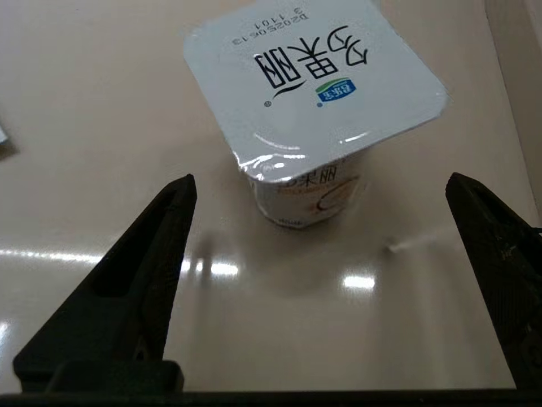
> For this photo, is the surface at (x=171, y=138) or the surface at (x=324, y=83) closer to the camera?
the surface at (x=324, y=83)
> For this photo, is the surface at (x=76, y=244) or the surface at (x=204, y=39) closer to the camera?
the surface at (x=204, y=39)
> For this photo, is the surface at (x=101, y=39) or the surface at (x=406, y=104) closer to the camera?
the surface at (x=406, y=104)
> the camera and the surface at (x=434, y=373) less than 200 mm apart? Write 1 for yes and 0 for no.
1
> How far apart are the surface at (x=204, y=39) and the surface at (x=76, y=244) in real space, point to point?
roughly 89 mm
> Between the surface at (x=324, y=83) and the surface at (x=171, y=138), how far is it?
roughly 87 mm
